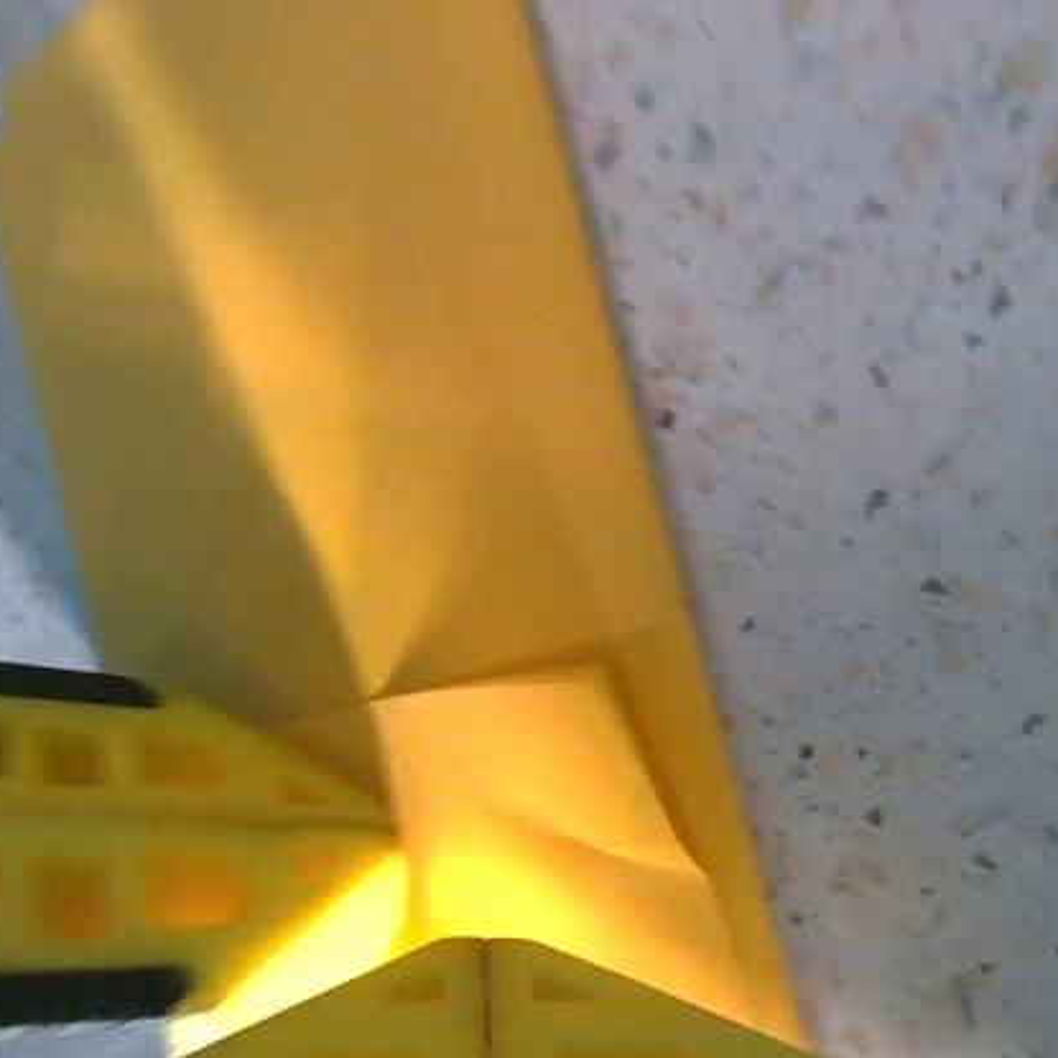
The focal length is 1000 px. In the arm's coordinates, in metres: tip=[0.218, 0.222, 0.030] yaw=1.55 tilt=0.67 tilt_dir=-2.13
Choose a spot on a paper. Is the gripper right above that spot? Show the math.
Paper: pixel (345, 409)
Where the gripper would land: (598, 912)
Gap right in the picture ~ -0.036 m
Gap up in the picture ~ 0.056 m
Picture right, in the arm's axes = (cos(yaw), sin(yaw)) = (cos(1.55), sin(1.55)) = (0.021, 1.000)
Picture up, in the arm's axes = (-sin(yaw), cos(yaw)) = (-1.000, 0.021)
Move = gap right * picture right + gap up * picture up = -0.036 * (0.021, 1.000) + 0.056 * (-1.000, 0.021) = (-0.057, -0.035) m
New position = tip + move = (0.218, 0.222) + (-0.057, -0.035) = (0.161, 0.187) m
Distance to move = sqrt((-0.057)**2 + (-0.035)**2) = 0.067 m
Lined up (within 0.02 m)? 0.067 >= 0.02, so no
